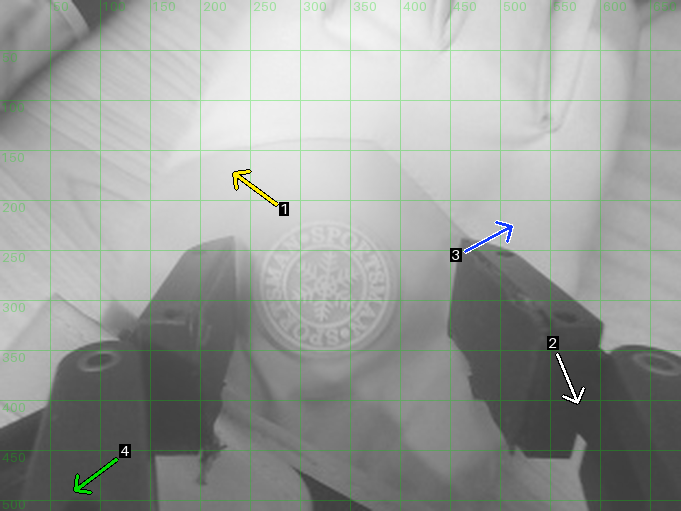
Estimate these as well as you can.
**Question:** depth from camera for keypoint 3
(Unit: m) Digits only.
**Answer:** 0.111

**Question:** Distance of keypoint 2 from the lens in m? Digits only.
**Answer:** 0.073

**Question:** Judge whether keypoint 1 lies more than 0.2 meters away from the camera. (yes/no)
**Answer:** no

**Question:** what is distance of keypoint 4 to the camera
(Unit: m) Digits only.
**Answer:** 0.042

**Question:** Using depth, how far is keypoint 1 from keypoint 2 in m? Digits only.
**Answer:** 0.083

